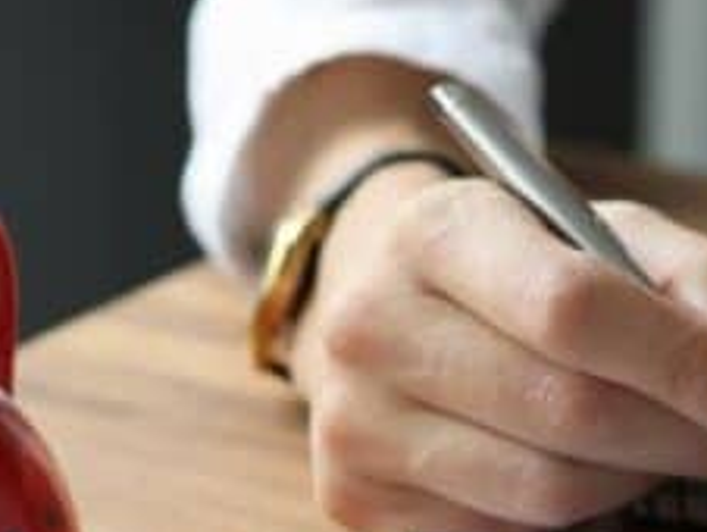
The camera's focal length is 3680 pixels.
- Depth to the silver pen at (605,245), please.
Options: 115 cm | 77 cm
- 77 cm
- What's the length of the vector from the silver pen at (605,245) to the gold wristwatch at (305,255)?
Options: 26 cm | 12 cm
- 12 cm
